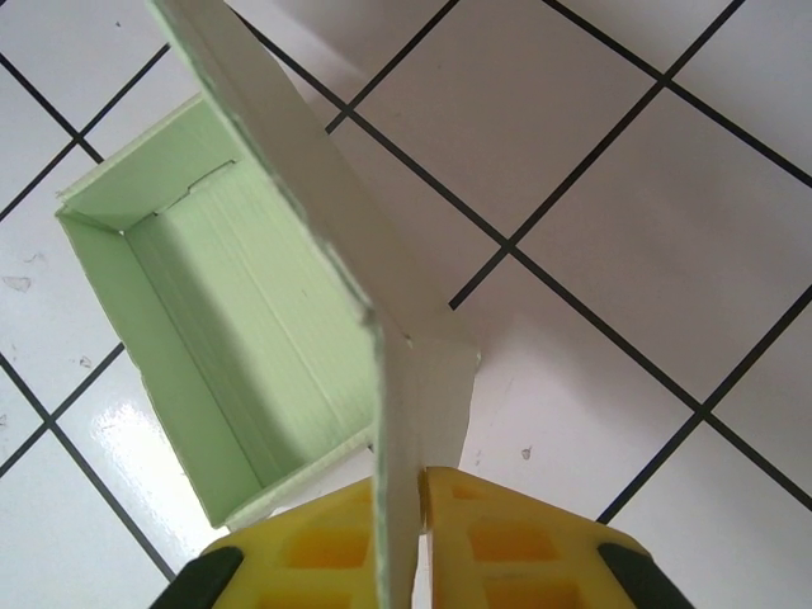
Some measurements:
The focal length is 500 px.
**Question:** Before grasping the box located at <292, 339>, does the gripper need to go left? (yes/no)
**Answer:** yes

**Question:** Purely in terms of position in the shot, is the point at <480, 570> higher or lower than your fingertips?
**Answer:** The point at <480, 570> is lower in the shot.

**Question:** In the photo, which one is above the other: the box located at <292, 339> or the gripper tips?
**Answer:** The box located at <292, 339> appears above the gripper tips in the photo.

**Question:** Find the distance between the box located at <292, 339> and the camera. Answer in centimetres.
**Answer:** Estimated at 22.1 centimeters.

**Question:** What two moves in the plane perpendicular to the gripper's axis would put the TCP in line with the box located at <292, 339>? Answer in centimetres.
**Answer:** Shift 5.2 centimeters to the left and 3.8 centimeters down.

